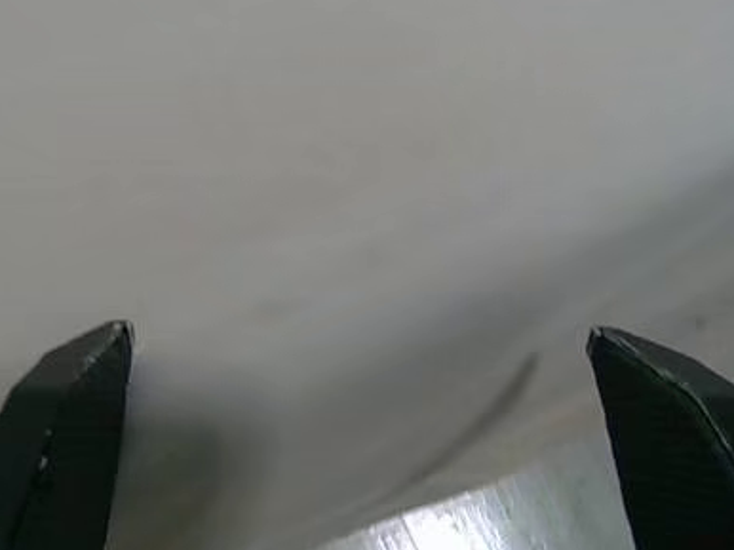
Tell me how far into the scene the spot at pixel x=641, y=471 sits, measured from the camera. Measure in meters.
0.100 meters

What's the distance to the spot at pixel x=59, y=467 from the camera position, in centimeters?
7.8 centimeters

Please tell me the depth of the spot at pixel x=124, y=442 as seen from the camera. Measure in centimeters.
11.2 centimeters

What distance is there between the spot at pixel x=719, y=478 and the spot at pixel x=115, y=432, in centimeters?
7.1 centimeters

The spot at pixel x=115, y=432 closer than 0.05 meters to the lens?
Nope

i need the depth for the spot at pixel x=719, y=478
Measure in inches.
3.2 inches

